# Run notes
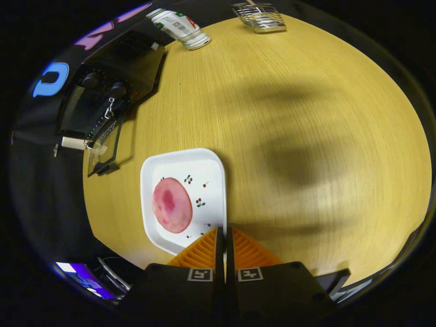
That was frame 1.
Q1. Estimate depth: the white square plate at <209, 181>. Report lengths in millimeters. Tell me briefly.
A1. 171 millimetres.

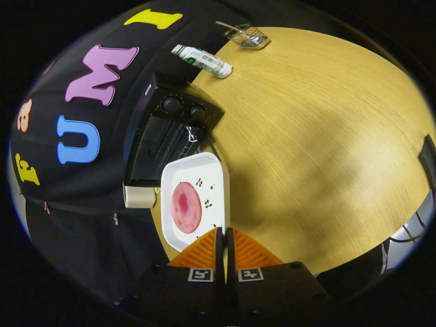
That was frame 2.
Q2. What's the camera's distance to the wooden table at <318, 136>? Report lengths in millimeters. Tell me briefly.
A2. Looks like 202 millimetres.

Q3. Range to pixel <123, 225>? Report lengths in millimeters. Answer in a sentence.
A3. It's about 812 millimetres away.

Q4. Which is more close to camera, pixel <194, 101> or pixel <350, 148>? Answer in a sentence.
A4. That would be pixel <350, 148>.

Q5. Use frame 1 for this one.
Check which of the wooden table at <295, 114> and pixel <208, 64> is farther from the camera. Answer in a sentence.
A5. Pixel <208, 64> is the farther one.

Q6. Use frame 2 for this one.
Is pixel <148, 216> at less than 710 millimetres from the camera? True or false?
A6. False.

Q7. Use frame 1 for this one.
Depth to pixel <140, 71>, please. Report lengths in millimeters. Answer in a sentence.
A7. The camera is 200 millimetres from pixel <140, 71>.

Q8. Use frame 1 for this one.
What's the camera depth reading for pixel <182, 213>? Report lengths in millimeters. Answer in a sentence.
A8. The depth is 182 millimetres.

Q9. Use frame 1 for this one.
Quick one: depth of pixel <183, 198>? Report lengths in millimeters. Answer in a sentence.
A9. It's roughly 183 millimetres from the lens.

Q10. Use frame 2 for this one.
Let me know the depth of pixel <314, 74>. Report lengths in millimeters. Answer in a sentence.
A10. Pixel <314, 74> sits about 193 millimetres away.

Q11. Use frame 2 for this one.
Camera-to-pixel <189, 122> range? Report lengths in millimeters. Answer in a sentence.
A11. The camera is 338 millimetres from pixel <189, 122>.

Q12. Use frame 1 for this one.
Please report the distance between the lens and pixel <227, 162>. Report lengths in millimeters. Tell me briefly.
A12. 173 millimetres from the camera.

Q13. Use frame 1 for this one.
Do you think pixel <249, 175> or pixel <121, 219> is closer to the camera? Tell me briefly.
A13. Going with pixel <249, 175>.

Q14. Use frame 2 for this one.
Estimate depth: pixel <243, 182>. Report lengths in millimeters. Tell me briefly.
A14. Around 316 millimetres.

